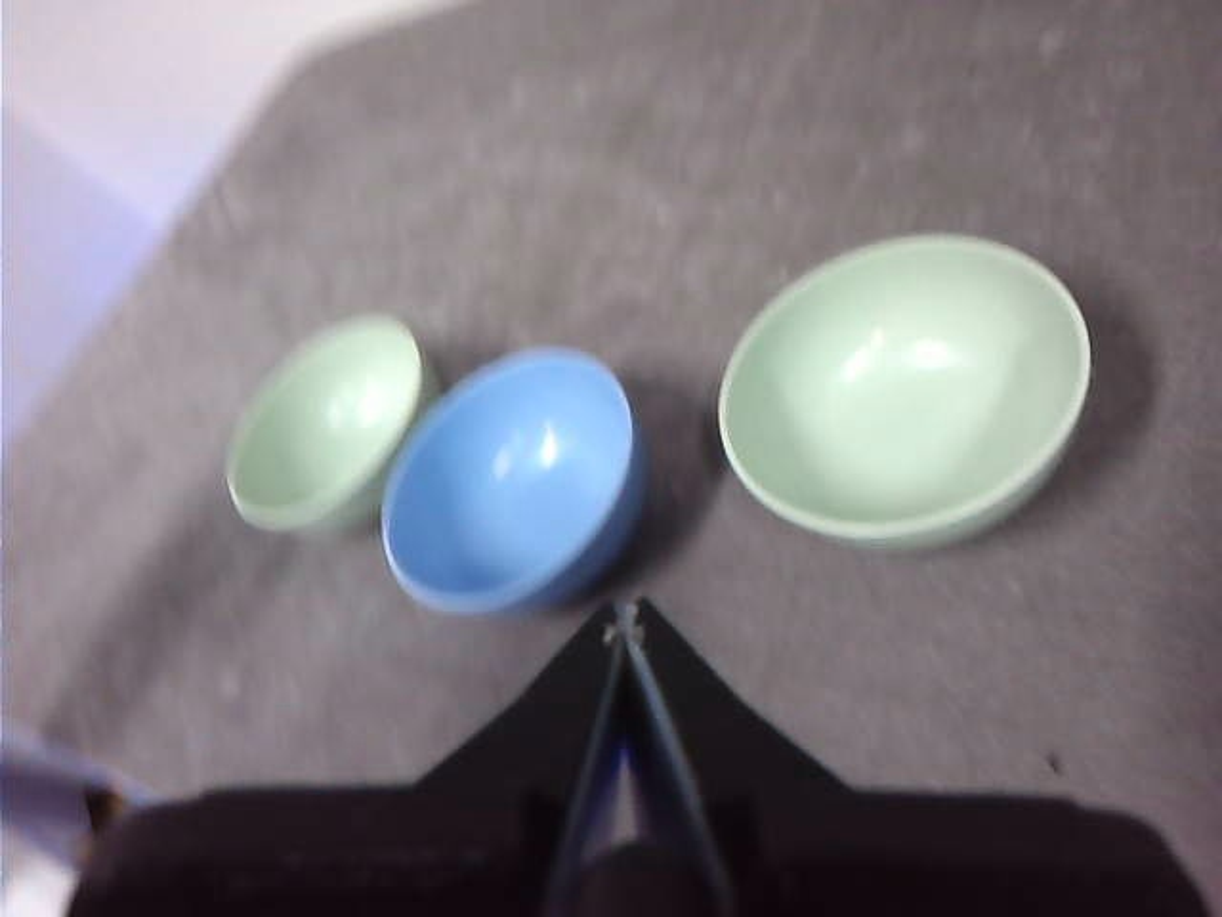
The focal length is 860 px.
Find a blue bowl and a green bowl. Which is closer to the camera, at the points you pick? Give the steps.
Blue bowl: at (516, 488), depth: about 45.5 cm
Green bowl: at (905, 390), depth: about 37.9 cm
Depths: 37.9 < 45.5
Answer: green bowl
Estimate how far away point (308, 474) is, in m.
0.52
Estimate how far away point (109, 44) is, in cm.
98.3
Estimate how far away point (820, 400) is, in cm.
38.9
